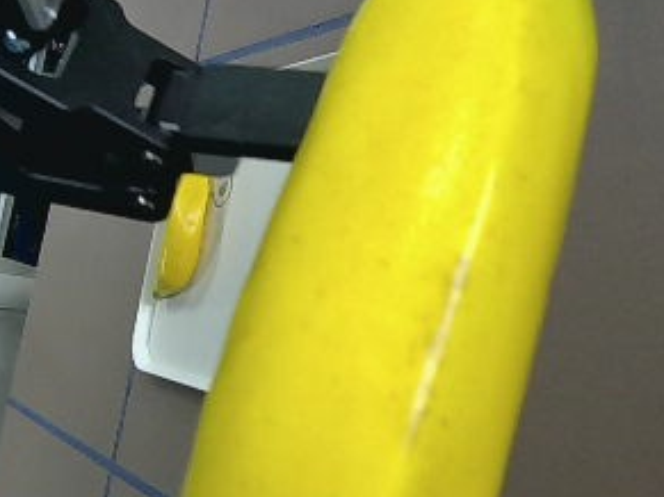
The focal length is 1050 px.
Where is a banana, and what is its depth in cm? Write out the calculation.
Pixel: (363, 406)
Edge pixels: (242, 299), (528, 368)
Size in pixels = sqrt((528 - 242)**2 + (368 - 299)**2) = 294 px
Actual size ~ 3.8 cm
Distance from the camera = focal length * actual size / size in pixels = 1050 * 3.8 / 294 = 13.6 cm
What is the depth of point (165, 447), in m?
0.91
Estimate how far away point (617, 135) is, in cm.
52.5
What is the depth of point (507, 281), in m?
0.13
